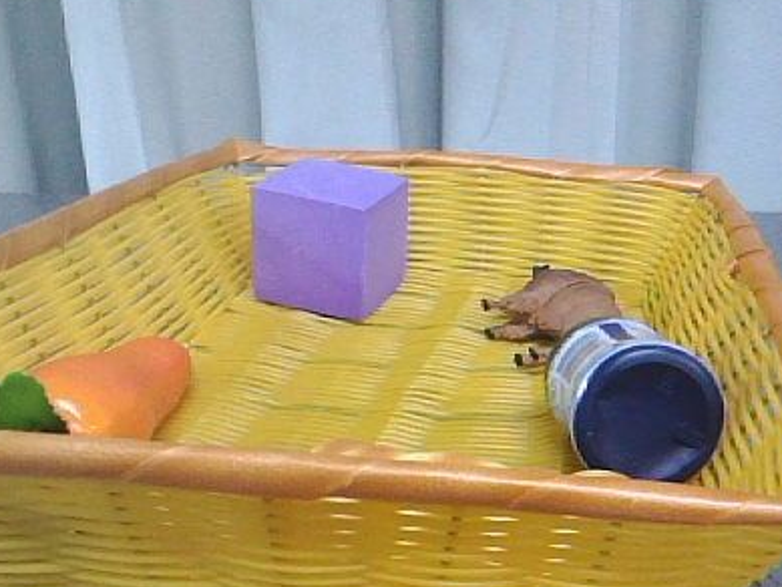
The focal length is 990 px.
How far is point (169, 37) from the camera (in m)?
0.719
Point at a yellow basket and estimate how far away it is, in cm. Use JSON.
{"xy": [344, 473], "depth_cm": 21.7}
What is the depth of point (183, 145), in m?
0.758
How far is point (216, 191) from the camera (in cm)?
52.5
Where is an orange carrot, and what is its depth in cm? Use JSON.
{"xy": [121, 390], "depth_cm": 33.3}
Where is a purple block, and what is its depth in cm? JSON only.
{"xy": [332, 220], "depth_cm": 46.8}
